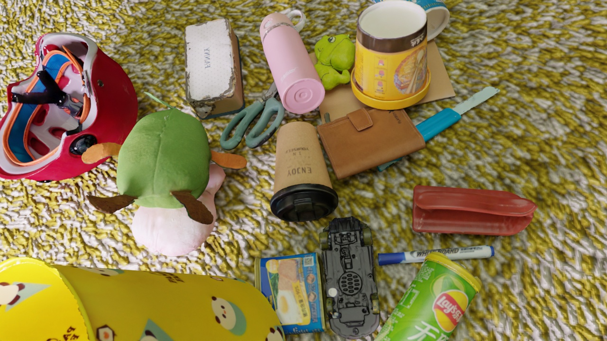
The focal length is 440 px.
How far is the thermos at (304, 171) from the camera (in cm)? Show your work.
Edges: (304, 121), (304, 222)
True size across the view ≈ 14.1 cm
Apparent size = 222 - 121 = 101 px
Distance = focal length × true size / apparent size = 440 × 14.1 / 101 = 61.4 cm
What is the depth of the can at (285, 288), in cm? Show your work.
Edges: (289, 255), (289, 334)
True size across the view ≈ 10.1 cm
Apparent size = 334 - 255 = 79 px
Distance = focal length × true size / apparent size = 440 × 10.1 / 79 = 56.3 cm
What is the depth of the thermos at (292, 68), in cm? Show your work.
Edges: (277, 12), (303, 113)
True size across the view ≈ 16.6 cm
Apparent size = √((303 - 277)² + (113 - 12)²) = 104 px
Distance = focal length × true size / apparent size = 440 × 16.6 / 104 = 70.2 cm
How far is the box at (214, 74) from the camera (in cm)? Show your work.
Edges: (209, 21), (217, 117)
True size across the view ≈ 16.4 cm
Apparent size = √((217 - 209)² + (117 - 21)²) = 96 px
Distance = focal length × true size / apparent size = 440 × 16.4 / 96 = 75.2 cm
